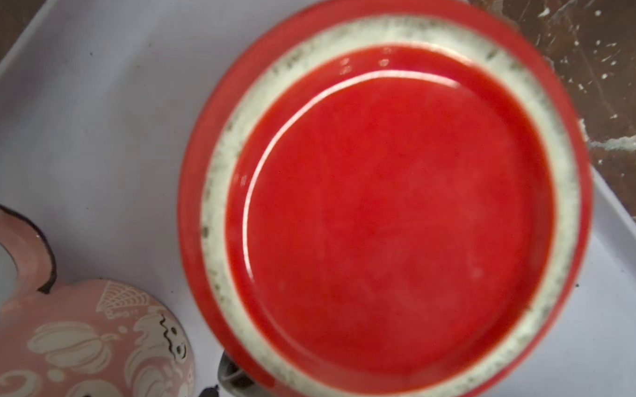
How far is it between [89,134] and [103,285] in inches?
2.49

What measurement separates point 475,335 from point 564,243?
0.075 ft

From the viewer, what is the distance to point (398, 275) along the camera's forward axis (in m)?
0.065

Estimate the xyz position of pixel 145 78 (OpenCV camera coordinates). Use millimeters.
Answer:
(-75, -48, 133)

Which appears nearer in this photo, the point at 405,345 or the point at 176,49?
the point at 405,345

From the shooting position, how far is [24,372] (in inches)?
2.98

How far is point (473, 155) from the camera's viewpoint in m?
0.063

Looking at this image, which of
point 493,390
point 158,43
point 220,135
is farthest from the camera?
point 493,390

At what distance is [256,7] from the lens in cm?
13.5

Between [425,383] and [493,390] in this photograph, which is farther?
[493,390]

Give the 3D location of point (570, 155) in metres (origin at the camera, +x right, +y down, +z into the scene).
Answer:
(0.044, -0.007, 0.061)

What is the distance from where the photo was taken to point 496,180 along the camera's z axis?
0.210ft

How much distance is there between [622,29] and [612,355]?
139 mm

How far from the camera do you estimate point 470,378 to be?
0.207 feet

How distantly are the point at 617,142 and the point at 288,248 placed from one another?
17.0cm

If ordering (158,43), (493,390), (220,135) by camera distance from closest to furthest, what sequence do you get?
(220,135)
(158,43)
(493,390)

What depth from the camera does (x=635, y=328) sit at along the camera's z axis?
0.162 metres

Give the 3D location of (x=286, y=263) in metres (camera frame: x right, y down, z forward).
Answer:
(-0.007, 0.012, 0.063)

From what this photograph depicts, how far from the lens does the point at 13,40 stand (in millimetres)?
130

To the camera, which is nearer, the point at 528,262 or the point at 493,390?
the point at 528,262

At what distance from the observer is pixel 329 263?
6.4 centimetres

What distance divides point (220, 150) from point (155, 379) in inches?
3.98

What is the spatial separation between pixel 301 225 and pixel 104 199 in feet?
0.393
